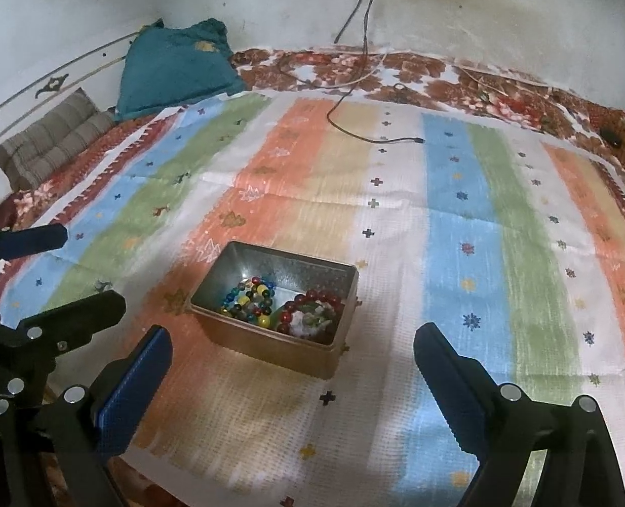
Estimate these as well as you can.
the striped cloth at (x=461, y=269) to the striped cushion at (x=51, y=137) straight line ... 1000 mm.
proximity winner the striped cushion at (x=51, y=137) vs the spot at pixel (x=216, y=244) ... The spot at pixel (x=216, y=244).
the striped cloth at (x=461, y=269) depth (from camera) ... 364 mm.
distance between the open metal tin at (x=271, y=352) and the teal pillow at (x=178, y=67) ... 924 mm.
